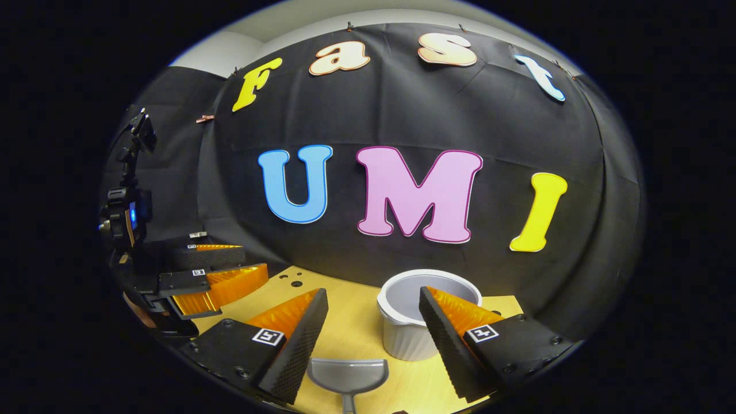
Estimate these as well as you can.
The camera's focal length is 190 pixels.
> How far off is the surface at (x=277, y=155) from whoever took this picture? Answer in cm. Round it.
I'd say 58 cm.
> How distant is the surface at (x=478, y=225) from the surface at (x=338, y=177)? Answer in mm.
It comes to 454 mm.
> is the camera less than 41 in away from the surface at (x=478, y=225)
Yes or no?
Yes
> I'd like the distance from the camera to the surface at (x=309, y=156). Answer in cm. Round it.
Approximately 55 cm.
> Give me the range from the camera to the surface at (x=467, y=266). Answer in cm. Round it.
52 cm from the camera.
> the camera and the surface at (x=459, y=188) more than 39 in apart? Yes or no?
No
